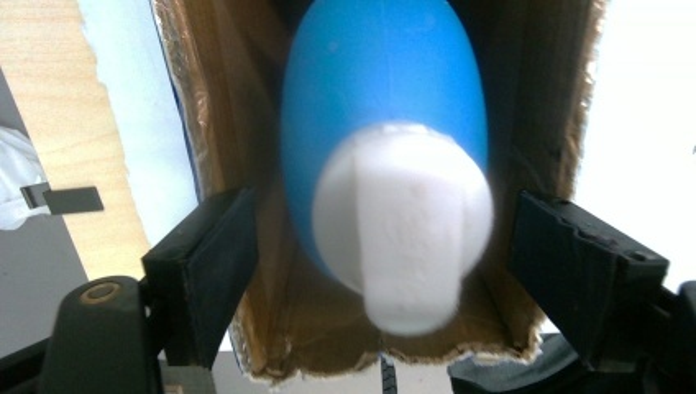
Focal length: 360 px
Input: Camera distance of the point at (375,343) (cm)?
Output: 12.1 centimetres
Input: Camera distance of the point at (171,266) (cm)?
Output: 6.3 centimetres
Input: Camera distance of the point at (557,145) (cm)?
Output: 9.4 centimetres
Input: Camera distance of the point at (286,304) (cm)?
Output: 14.5 centimetres
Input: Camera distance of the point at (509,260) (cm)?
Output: 9.4 centimetres
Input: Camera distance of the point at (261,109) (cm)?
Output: 14.4 centimetres
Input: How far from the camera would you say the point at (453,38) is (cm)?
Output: 7.7 centimetres
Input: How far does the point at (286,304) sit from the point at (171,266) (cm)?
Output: 8.8 centimetres
